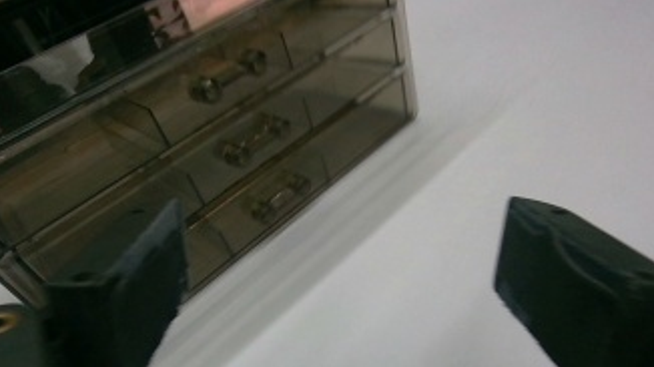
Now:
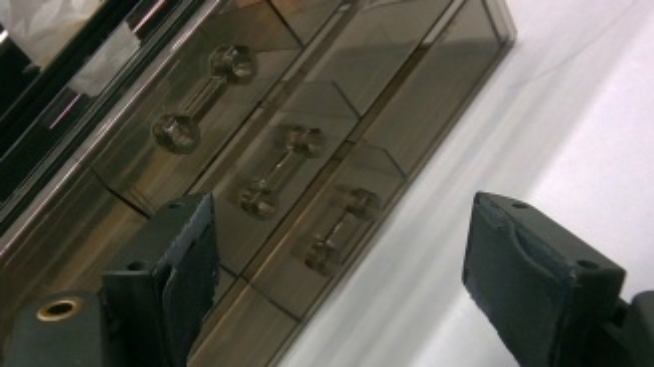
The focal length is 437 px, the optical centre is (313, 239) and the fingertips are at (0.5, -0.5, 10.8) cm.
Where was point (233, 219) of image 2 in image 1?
[212, 163]
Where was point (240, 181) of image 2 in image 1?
[228, 138]
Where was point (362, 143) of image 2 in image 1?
[309, 144]
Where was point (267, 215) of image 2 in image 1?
[241, 166]
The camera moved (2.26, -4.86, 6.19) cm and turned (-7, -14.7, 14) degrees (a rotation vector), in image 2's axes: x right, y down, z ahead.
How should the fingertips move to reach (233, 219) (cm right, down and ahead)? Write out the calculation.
Same point in image 1: (212, 163)
Lens distortion: small
Without the rotation = (212, 163) rotated by (7, 14.7, -14) degrees = (302, 123)
Shift in y = 123 - 219 = -96 px
Pixels from centre = 123 - 239 = -116 px
Depth = (focal length * move down - pixels from centre * move ahead) / shift = (437 * (-4.86) - (-116) * 6.19) / (-96) = (-2123.82 - (-718.04)) / (-96) = -1405.78 / (-96) = 14.6 cm
Right of the camera = (x - centre x) * depth / focal length = (233 - 313) * 14.6 / 437 = -2.7 cm
Down from the camera = (y - centre y) * depth / focal length = (219 - 239) * 14.6 / 437 = -0.7 cm
From the fingertips = (right, down, depth) - fingertips = (-2.7, -0.7, 14.6) - (0.5, -0.5, 10.8) = (-3.2, -0.2, 3.8) cm
Between the fingers? no
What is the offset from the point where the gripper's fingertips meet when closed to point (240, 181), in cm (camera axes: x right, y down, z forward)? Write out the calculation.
Same point in image 1: (228, 138)
Lens distortion: small
Without the rotation = (228, 138) rotated by (7, 14.7, -14) degrees = (311, 94)
Shift in y = 94 - 181 = -87 px
Pixels from centre = 94 - 239 = -145 px
Depth = (focal length * move down - pixels from centre * move ahead) / shift = (437 * (-4.86) - (-145) * 6.19) / (-87) = (-2123.82 - (-897.55)) / (-87) = -1226.27 / (-87) = 14.1 cm
Right of the camera = (x - centre x) * depth / focal length = (240 - 313) * 14.1 / 437 = -2.4 cm
Down from the camera = (y - centre y) * depth / focal length = (181 - 239) * 14.1 / 437 = -1.9 cm
From the fingertips = (right, down, depth) - fingertips = (-2.4, -1.9, 14.1) - (0.5, -0.5, 10.8) = (-2.9, -1.4, 3.3) cm
Between the fingers? no
